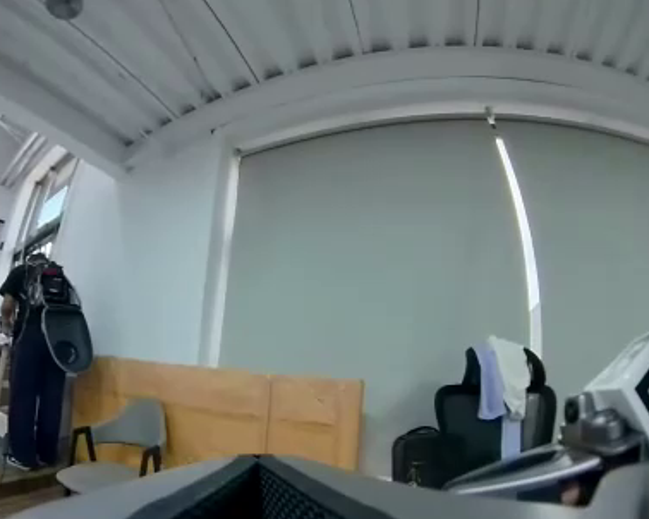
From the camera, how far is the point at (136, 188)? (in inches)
76.0 in
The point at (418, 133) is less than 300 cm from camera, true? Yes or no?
yes
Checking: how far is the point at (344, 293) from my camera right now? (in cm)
140.8 cm
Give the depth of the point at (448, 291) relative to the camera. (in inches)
52.3 in
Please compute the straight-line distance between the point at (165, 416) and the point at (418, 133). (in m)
2.303 m
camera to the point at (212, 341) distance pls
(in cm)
135.9 cm
